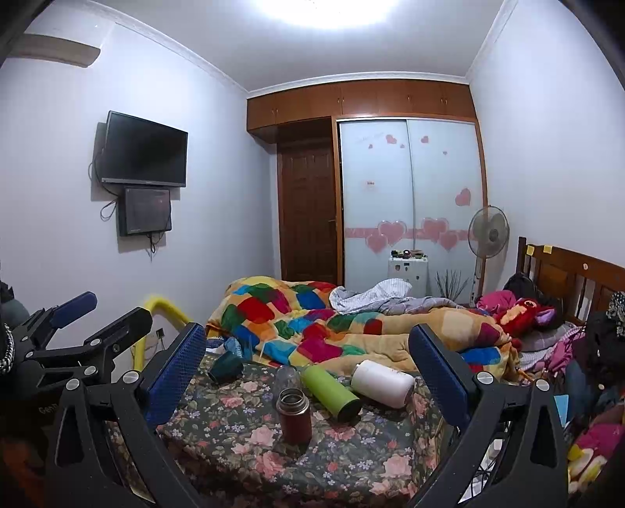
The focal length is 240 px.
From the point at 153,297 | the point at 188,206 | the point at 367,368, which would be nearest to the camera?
the point at 367,368

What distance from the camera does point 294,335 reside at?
105.9cm

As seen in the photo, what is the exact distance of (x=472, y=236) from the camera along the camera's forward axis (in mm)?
1559

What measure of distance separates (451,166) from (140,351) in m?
3.01

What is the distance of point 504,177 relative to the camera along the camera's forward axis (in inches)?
57.52

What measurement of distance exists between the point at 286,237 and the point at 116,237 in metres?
2.33

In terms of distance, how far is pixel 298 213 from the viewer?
10.415 feet

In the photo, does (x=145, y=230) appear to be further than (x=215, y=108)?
No

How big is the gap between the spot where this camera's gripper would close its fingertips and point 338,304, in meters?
1.21

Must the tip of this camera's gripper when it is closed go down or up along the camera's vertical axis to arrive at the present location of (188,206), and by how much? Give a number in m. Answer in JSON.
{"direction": "up", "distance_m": 0.455}

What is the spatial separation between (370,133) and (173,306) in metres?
2.38

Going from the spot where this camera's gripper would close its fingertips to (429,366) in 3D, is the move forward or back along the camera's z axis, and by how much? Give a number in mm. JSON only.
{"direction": "back", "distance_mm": 28}

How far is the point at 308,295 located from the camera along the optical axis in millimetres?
1355

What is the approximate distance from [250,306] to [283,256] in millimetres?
2260

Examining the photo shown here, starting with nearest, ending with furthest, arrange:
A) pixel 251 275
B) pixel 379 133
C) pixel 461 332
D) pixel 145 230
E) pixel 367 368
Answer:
pixel 367 368, pixel 461 332, pixel 145 230, pixel 379 133, pixel 251 275

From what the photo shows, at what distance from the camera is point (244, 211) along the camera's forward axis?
260.4cm

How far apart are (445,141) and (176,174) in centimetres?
245.1

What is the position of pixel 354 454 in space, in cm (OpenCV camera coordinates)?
(9.5, 37.2, 33.8)

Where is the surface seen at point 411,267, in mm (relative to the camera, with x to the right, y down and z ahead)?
(914, 81, 1933)

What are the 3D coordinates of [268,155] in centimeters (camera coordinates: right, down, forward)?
(-50.0, -143.3, 312.9)

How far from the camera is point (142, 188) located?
1221 millimetres

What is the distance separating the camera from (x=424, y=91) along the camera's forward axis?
72.96 inches

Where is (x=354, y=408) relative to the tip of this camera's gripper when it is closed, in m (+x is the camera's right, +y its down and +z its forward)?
(0.102, 0.279, 0.300)

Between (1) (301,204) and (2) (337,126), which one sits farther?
(1) (301,204)

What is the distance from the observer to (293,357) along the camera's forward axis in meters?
0.83

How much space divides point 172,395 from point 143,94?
1.91 metres

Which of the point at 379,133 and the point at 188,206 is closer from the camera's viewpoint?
the point at 188,206
